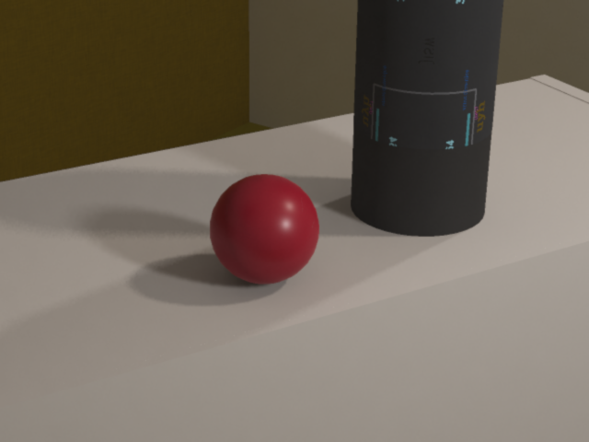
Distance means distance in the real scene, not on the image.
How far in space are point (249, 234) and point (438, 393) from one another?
114 mm

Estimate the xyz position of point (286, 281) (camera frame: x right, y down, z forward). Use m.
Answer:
(-0.003, 0.024, 0.476)

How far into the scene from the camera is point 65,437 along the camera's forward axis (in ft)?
1.353

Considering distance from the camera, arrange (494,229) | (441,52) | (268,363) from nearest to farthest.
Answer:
(268,363)
(441,52)
(494,229)

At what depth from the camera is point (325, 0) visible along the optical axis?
398.6 centimetres

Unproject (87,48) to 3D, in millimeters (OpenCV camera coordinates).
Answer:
(-614, -513, 3583)

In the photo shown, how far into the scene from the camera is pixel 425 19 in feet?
1.556

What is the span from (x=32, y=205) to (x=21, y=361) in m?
0.132

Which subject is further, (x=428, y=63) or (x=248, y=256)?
(x=428, y=63)

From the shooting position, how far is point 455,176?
0.505m

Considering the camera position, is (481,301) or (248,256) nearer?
(248,256)

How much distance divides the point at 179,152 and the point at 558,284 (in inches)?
7.81

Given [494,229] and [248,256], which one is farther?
[494,229]

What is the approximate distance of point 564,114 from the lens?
65.3cm

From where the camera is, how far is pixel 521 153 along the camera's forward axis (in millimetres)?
602

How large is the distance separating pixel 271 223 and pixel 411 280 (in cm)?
6.7

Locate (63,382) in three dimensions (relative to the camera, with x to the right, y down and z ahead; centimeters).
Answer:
(-7.8, 5.5, 40.9)

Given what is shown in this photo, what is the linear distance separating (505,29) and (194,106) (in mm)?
1087

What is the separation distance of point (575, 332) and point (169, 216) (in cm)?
18.6

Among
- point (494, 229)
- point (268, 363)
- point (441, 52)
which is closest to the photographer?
point (268, 363)

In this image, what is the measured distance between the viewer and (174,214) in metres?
0.532

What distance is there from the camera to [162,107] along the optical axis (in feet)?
12.922

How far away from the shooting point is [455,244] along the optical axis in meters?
0.508
